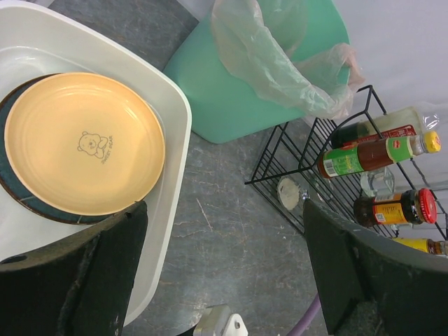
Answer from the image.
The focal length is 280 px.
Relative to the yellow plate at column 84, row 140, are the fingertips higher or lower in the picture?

lower

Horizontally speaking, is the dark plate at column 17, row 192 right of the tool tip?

no

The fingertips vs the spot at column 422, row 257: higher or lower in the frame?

higher

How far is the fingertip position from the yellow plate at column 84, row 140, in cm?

31.4

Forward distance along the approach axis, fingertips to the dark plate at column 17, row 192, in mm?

101

